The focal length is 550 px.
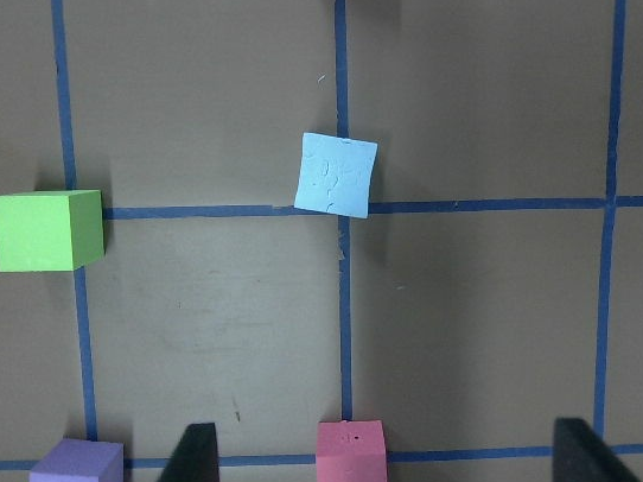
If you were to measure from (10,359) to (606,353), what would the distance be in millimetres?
556

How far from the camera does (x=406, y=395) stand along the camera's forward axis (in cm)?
51.8

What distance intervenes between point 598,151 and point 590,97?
4.8 centimetres

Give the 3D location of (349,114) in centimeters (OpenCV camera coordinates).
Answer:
(2.5, -11.1, 48.2)

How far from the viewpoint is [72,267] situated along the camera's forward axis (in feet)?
1.45

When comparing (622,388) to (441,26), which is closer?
(441,26)

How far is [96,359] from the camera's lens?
517mm

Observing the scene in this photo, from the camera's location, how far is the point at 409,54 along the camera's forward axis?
474mm

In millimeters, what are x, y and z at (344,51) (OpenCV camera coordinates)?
(20, -164, 475)

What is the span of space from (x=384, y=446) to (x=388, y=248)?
17.2 centimetres

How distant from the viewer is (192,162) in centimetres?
49.0

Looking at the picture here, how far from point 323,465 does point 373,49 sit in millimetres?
360

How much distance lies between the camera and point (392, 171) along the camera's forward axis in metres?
0.49

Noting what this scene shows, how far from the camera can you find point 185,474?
12.2 cm

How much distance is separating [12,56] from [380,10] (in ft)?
1.05

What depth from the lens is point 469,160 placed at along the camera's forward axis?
0.49 meters

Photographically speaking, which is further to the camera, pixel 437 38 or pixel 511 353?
pixel 511 353

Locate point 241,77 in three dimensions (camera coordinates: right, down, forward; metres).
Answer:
(-0.069, -0.142, 0.479)

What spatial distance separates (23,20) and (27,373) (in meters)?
0.32

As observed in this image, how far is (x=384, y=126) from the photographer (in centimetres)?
48.3

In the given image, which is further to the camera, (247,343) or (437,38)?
(247,343)
